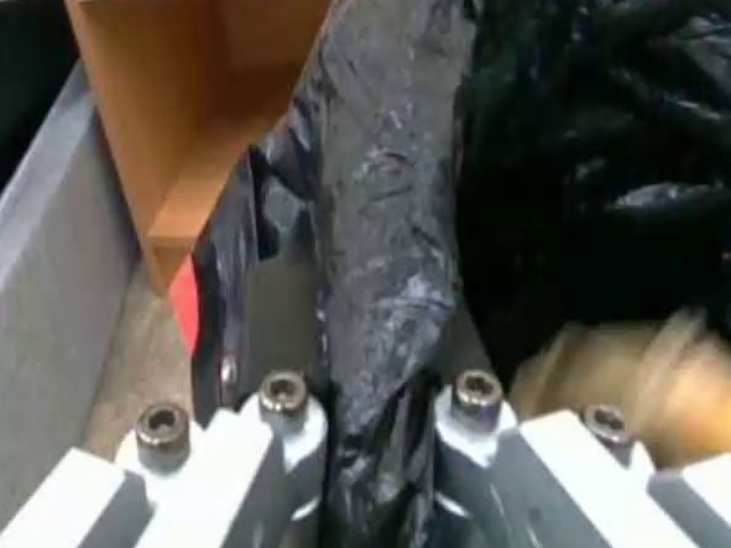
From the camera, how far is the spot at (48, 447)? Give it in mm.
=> The depth is 501mm.
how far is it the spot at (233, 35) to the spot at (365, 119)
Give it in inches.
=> Somewhere around 29.9in.
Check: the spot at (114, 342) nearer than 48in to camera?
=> yes
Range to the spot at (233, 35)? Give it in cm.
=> It's roughly 82.9cm from the lens.
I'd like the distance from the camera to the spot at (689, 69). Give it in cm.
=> Its depth is about 21.4cm.
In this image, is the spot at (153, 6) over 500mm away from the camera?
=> yes
